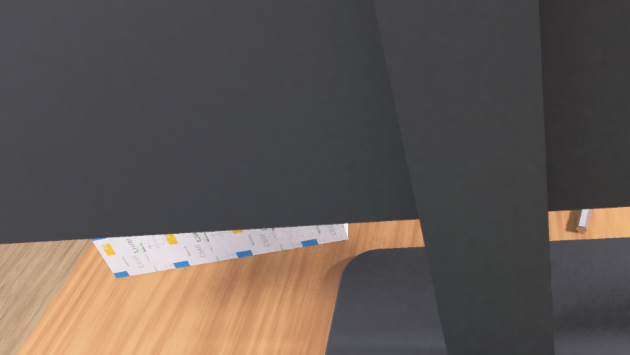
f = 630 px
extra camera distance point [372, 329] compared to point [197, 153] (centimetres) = 8.9
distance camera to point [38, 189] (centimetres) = 36.2
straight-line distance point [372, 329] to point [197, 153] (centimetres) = 17.1
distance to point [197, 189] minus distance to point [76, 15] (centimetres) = 5.6
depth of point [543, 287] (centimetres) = 30.0
